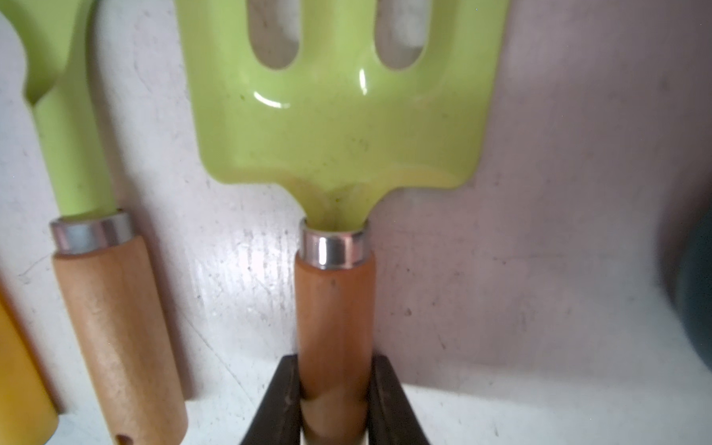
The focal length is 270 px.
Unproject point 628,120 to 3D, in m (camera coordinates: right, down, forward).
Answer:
(0.066, -0.023, 0.069)

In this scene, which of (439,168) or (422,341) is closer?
(439,168)

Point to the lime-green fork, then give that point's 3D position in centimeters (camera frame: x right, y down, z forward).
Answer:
(334,122), at (-0.6, -2.4, 6.9)

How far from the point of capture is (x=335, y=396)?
7.7cm

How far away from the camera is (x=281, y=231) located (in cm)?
8.6

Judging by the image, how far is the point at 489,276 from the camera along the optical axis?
3.36 inches

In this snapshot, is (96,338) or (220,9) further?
(96,338)

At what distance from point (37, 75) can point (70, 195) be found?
0.102ft

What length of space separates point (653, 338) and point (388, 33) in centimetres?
11.3

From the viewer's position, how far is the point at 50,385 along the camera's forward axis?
12.1 cm

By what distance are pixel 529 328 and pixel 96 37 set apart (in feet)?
0.502

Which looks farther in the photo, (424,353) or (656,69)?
(424,353)

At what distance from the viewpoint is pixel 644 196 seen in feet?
0.242

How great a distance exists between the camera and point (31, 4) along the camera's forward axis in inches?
2.57

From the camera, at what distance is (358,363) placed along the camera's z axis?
0.252 feet

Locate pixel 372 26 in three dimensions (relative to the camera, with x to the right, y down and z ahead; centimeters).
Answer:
(0.4, -4.2, 6.2)

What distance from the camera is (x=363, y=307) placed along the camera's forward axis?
0.240 ft

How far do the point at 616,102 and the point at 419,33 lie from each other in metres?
0.050
